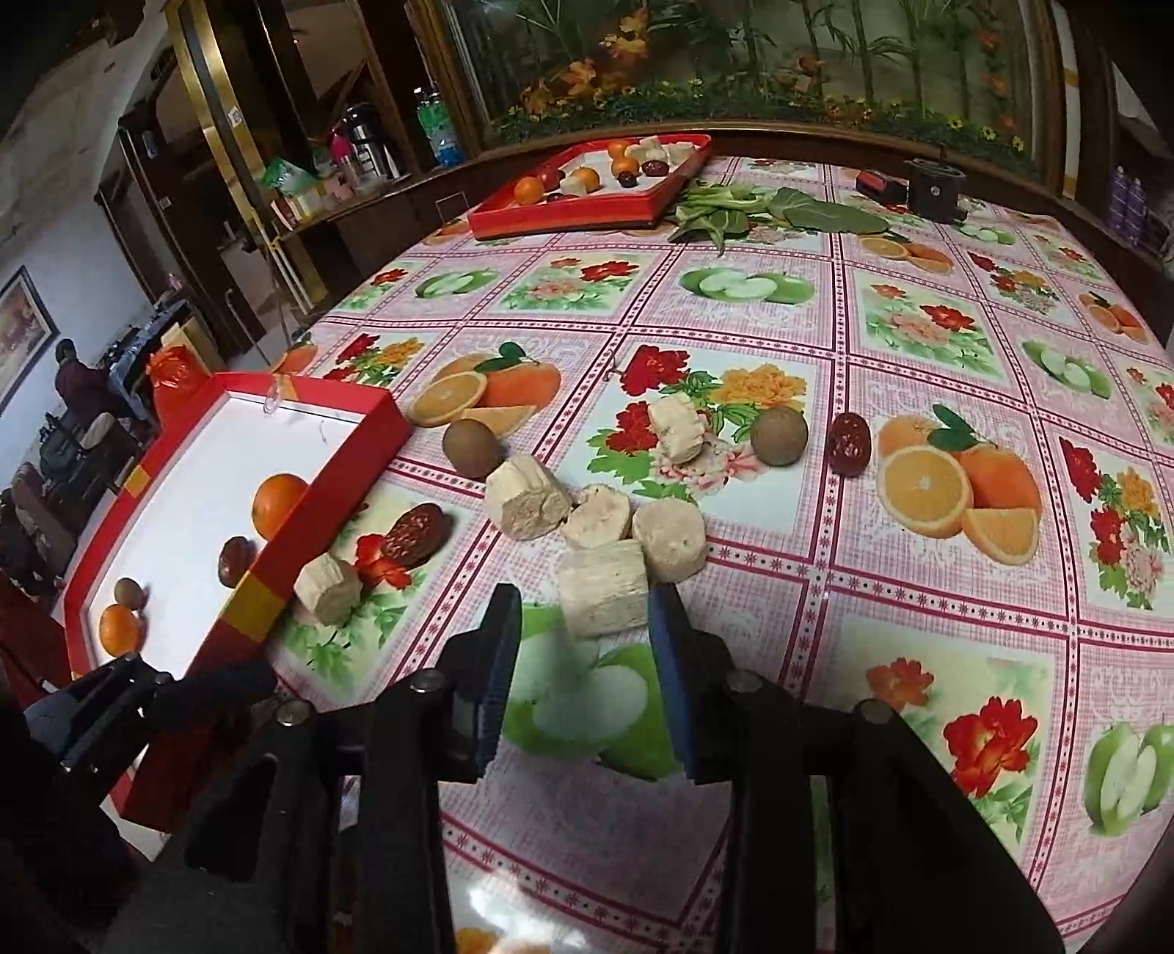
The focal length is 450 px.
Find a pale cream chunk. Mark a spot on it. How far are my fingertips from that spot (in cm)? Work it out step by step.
Where the fingertips would meet: pixel (585, 608), depth ≈ 12.9 cm
Pale cream chunk: pixel (602, 591), depth ≈ 12.4 cm
Ahead = object depth - fingertip depth = 12.4 - 12.9 = -0.5 cm
Right of the fingertips ≈ 0.5 cm
Down from the fingertips ≈ -0.6 cm
Distance = √(ahead² + right² + down²) = √((-0.5)² + 0.5² + (-0.6)²) = 0.9 cm
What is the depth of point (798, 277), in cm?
24.9
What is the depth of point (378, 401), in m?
0.20
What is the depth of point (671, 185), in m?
0.35
